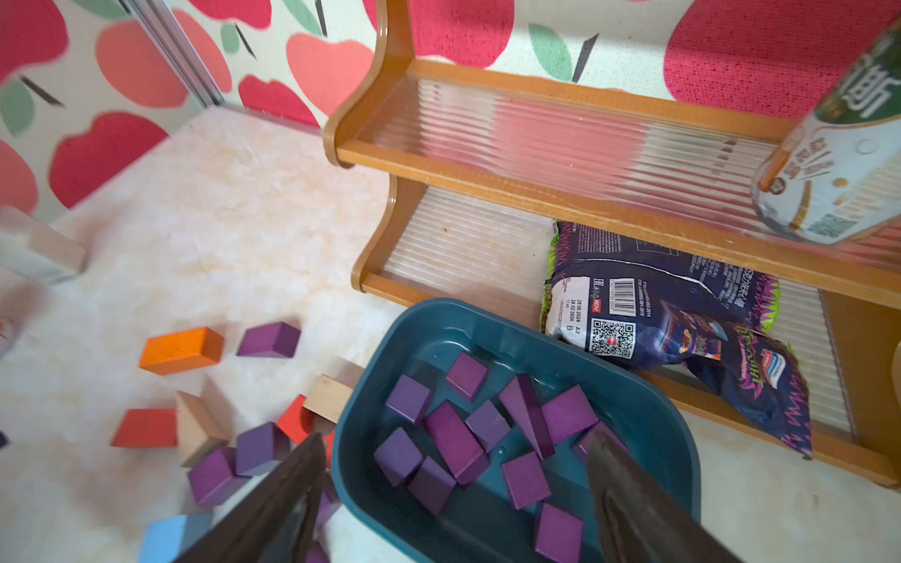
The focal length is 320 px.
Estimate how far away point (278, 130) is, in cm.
54.6
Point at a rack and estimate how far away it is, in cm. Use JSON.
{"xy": [536, 97], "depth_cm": 29.0}
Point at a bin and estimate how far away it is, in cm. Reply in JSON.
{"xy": [439, 306], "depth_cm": 28.8}
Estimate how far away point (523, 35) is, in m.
0.35
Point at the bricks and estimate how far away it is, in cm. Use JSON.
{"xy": [568, 414], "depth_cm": 26.7}
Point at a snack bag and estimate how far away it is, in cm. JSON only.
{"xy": [658, 302], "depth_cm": 25.8}
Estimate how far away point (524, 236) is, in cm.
40.3
